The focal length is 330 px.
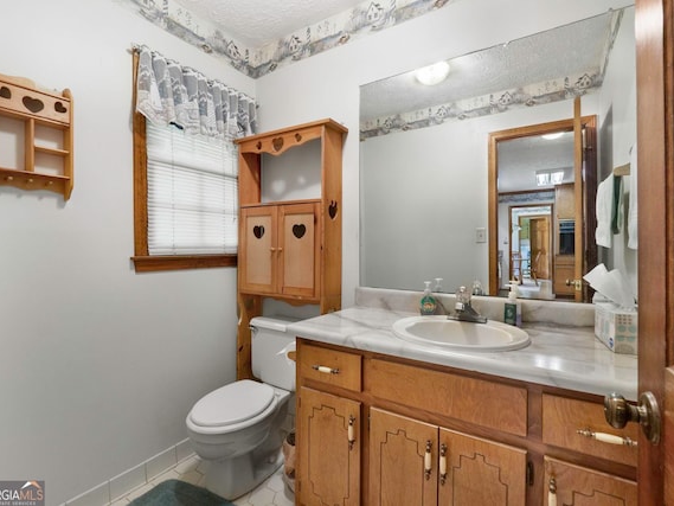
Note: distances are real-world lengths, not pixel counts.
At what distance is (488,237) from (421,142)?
0.60 metres

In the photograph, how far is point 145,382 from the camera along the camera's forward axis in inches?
68.2

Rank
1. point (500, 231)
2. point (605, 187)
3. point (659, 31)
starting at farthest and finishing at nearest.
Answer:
point (500, 231) → point (605, 187) → point (659, 31)

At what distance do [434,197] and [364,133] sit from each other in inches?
21.4

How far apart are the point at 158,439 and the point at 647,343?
6.89 ft

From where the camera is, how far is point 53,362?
56.4 inches

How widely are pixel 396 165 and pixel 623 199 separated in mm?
979

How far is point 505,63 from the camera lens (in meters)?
1.45

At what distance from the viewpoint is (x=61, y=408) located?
145 cm

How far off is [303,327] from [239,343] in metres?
1.01

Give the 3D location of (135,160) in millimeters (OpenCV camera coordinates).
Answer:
(-999, -461, 1679)

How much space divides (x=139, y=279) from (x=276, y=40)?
168cm

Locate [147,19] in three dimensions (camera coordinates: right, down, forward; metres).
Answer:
(-0.96, -1.18, 1.71)

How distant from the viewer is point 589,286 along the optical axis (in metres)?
1.29

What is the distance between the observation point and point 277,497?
63.5 inches

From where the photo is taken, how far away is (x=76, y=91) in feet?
4.82

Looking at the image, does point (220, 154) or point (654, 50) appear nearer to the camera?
point (654, 50)

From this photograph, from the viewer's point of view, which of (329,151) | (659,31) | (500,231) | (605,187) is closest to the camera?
(659,31)

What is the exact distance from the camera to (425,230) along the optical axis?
1.68m

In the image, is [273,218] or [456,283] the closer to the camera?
[456,283]

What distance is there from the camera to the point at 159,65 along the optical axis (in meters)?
1.69

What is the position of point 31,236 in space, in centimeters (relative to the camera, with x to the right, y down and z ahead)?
(-122, -7, 137)

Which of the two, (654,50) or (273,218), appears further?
(273,218)
